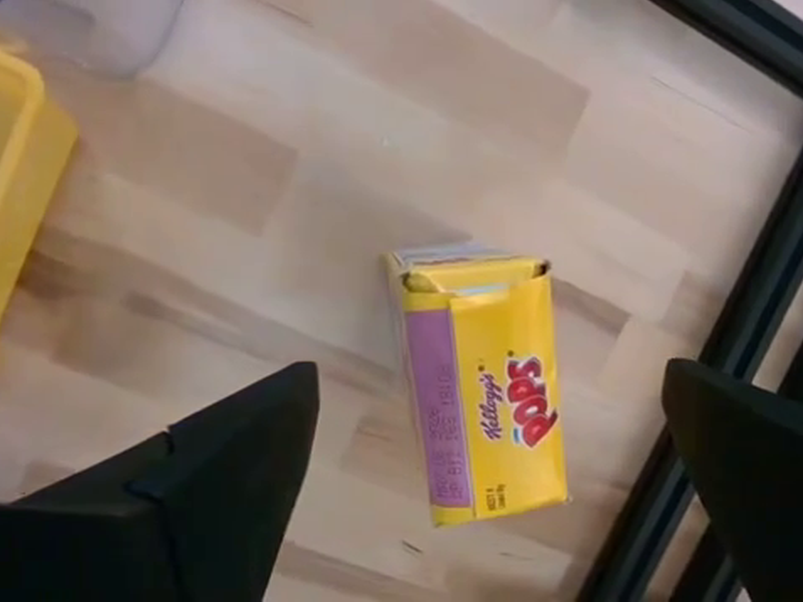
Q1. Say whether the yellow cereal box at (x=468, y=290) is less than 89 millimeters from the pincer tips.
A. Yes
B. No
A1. A

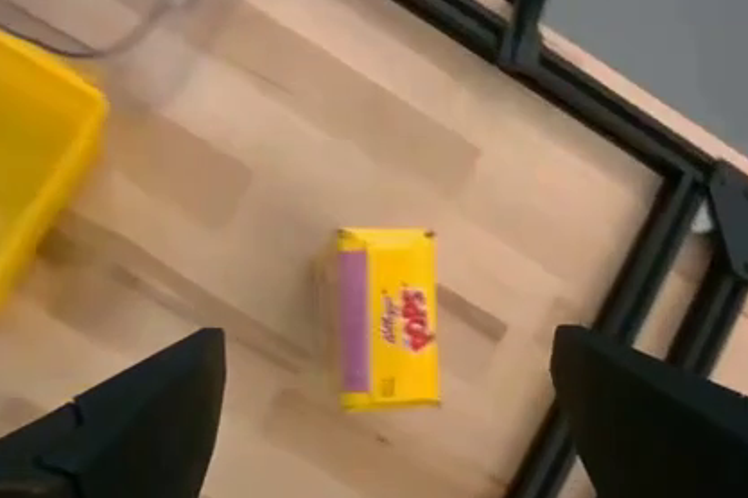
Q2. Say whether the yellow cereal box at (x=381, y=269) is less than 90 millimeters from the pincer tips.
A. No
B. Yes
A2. A

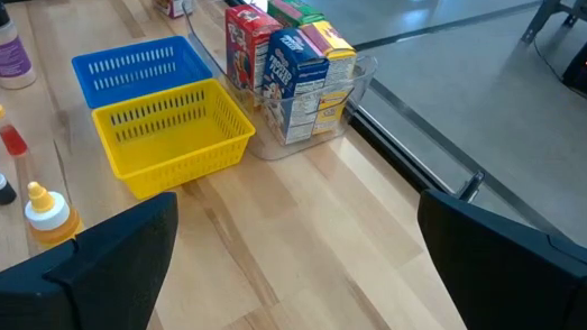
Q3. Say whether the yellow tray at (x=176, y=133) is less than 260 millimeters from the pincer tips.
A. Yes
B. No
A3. B

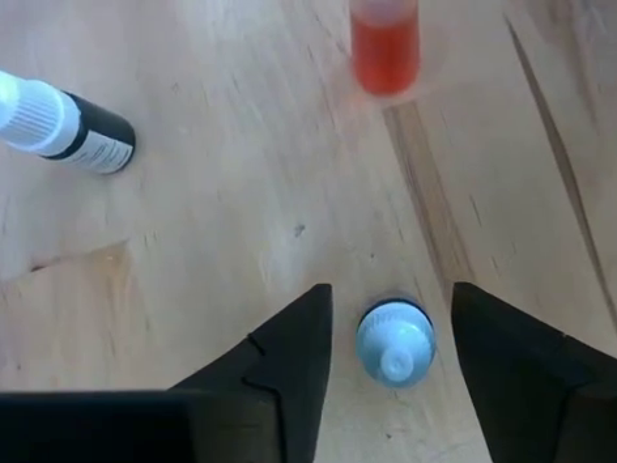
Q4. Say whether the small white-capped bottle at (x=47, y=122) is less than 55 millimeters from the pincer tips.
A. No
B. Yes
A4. A

